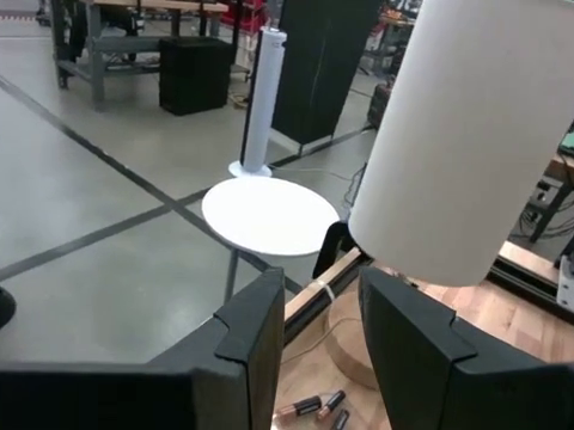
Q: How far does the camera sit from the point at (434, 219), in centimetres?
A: 32.4cm
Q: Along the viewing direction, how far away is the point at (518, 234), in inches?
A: 97.1in
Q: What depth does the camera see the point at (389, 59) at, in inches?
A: 198.7in
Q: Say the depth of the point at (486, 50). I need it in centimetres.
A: 25.6cm
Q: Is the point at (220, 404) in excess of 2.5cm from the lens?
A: yep
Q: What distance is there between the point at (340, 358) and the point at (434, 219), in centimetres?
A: 23.1cm
